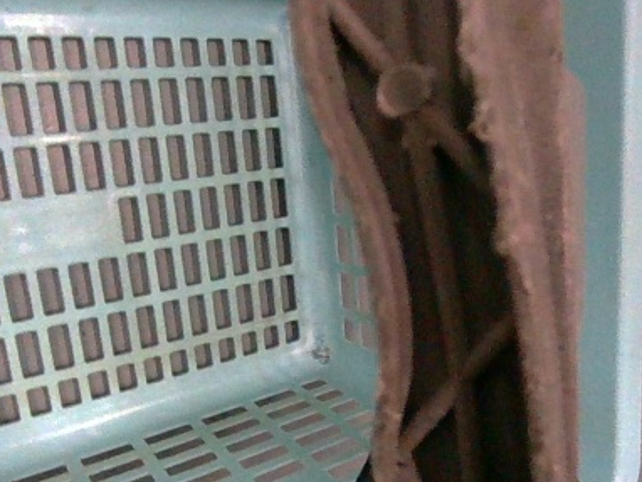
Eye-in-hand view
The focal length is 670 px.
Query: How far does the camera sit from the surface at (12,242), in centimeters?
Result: 31.1
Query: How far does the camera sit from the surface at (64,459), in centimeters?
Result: 32.2
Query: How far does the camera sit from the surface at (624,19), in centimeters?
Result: 24.5
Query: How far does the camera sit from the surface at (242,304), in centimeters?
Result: 36.9
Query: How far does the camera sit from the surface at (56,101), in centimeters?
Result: 31.6
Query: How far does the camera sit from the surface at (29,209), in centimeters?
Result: 31.4
